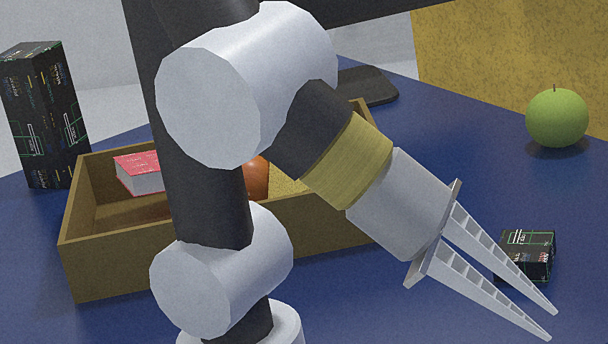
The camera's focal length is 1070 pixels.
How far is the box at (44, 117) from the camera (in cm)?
147.8
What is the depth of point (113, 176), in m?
1.400
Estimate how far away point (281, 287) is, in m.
1.139
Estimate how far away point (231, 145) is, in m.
0.736
